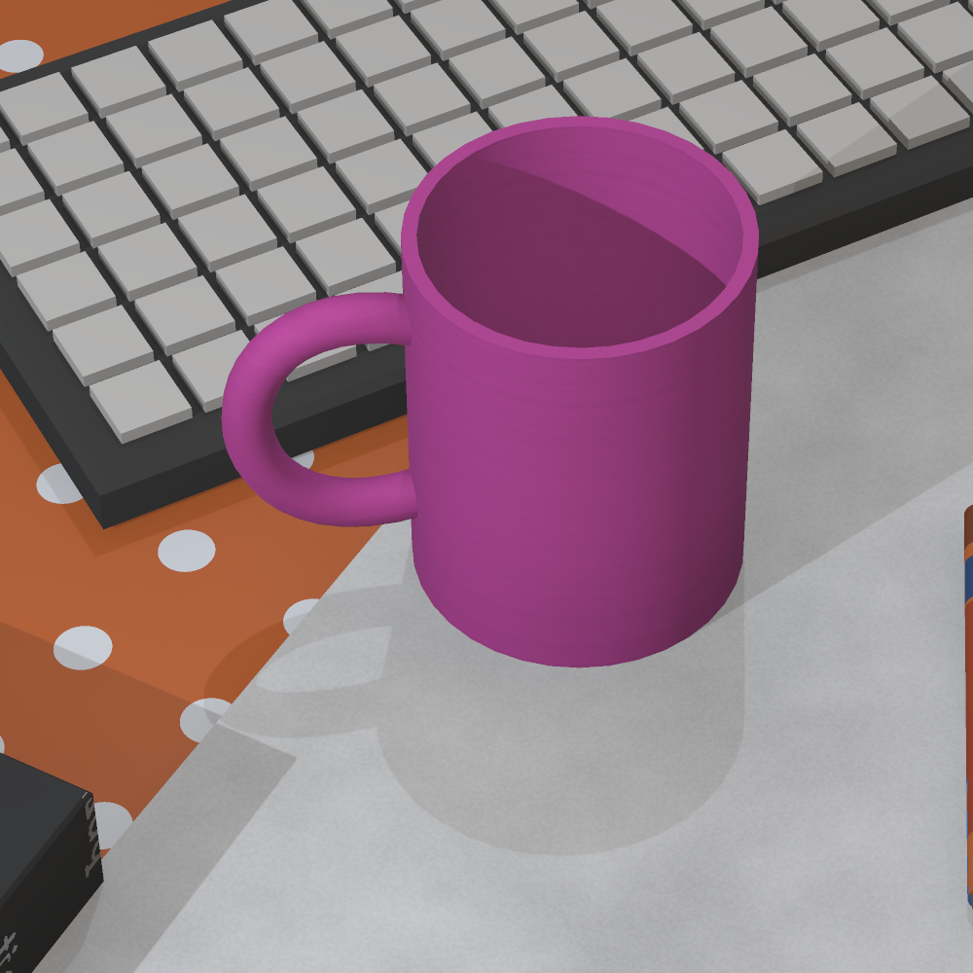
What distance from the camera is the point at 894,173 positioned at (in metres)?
0.897

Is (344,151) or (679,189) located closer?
(679,189)

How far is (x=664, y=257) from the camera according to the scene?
2.672ft

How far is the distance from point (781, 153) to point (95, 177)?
0.494ft

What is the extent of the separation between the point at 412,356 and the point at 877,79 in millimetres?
178

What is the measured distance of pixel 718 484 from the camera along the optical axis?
79.5cm

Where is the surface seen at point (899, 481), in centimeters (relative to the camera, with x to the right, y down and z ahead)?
(8.6, -0.1, 84.8)

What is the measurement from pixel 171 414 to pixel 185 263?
46 mm

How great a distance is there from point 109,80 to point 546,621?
0.189m

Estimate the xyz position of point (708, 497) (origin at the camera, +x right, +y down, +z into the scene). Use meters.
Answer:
(0.043, 0.002, 0.794)

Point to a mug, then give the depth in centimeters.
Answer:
(543,441), 76.8 centimeters

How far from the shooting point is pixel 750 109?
2.977 ft

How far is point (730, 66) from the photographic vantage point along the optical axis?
92.2 centimetres

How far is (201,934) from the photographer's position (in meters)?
0.768

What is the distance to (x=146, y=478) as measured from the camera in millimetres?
838

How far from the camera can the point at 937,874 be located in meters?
0.776

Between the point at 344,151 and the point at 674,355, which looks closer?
the point at 674,355

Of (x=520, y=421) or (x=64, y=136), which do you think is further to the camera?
(x=64, y=136)
